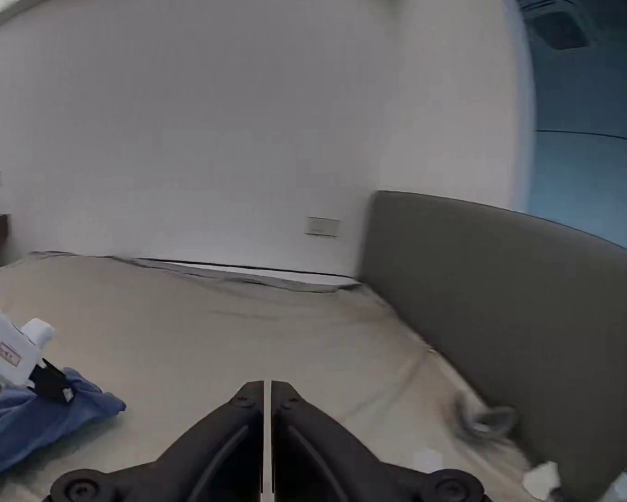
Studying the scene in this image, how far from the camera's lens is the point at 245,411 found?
3.09 inches

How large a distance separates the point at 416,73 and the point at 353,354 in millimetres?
1579

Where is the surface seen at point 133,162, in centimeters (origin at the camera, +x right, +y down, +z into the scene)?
(-89.2, -48.5, 107.5)

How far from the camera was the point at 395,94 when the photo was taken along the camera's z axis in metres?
1.323

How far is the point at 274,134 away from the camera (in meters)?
1.235

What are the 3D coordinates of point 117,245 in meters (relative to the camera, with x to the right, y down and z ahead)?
(-1.055, -0.052, 1.151)

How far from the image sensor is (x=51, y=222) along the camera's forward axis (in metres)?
0.988

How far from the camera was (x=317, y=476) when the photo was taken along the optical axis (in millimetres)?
55

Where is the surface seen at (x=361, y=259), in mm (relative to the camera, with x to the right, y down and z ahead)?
(277, 47, 1489)

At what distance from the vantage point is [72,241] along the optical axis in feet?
3.472

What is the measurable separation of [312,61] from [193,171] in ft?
2.802

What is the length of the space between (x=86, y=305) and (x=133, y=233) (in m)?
0.614

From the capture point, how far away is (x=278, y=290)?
1117mm

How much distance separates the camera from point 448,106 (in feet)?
3.635

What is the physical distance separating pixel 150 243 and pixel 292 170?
2.759 ft

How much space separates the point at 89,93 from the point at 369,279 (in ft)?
6.088

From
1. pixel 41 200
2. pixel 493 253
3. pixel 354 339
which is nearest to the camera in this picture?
pixel 493 253

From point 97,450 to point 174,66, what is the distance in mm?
1544

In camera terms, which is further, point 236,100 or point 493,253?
point 236,100

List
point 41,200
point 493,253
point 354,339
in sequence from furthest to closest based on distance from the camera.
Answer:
point 41,200
point 354,339
point 493,253

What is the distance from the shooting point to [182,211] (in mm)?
1213

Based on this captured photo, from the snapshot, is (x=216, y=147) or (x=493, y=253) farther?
(x=216, y=147)

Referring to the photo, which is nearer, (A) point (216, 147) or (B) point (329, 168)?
(A) point (216, 147)
